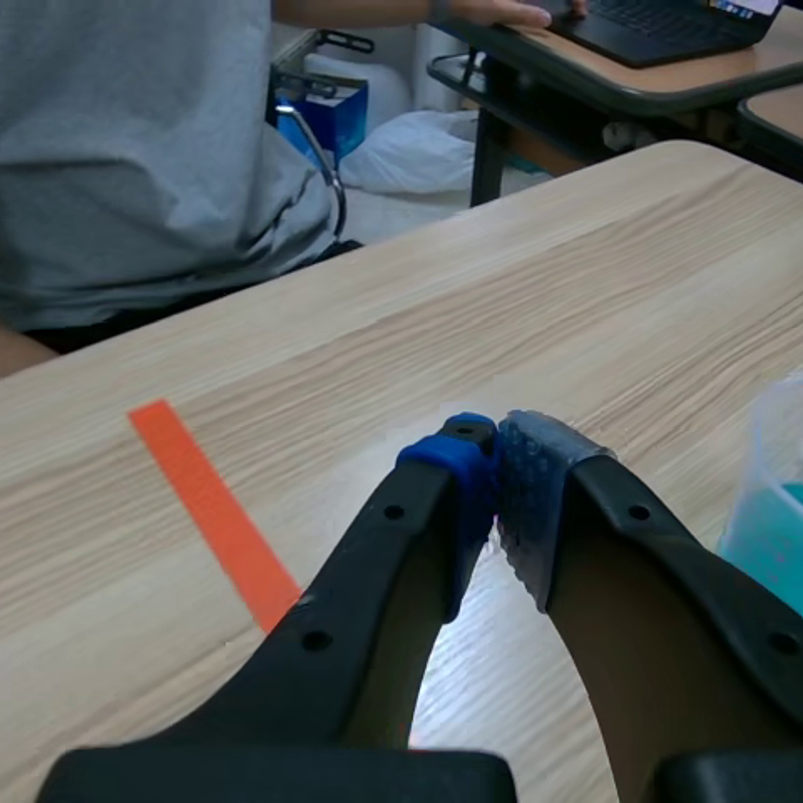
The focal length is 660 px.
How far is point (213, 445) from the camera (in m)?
0.314
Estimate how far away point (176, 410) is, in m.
0.329
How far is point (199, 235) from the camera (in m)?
0.571
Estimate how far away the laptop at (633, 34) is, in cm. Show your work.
Real size ≈ 26.2 cm
Edge pixels: (557, 34), (765, 34)
Size in the image = 765 - 557 = 208 px
Distance = focal length × real size / size in the image = 660 × 26.2 / 208 = 83.1 cm
